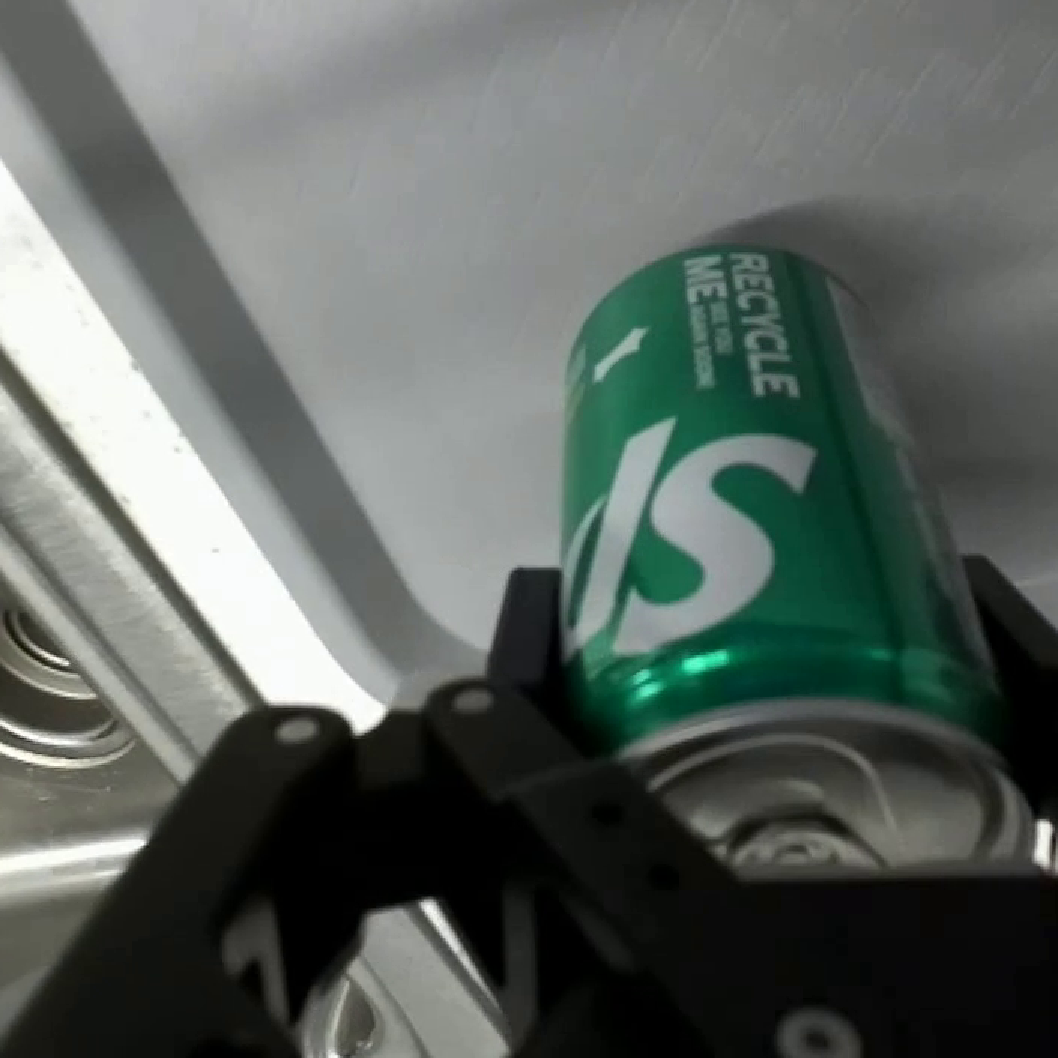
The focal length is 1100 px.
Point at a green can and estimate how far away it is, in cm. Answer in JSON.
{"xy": [771, 631], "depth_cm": 12.6}
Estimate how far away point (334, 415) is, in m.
0.240
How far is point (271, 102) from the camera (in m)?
0.200
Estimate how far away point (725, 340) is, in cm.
16.9
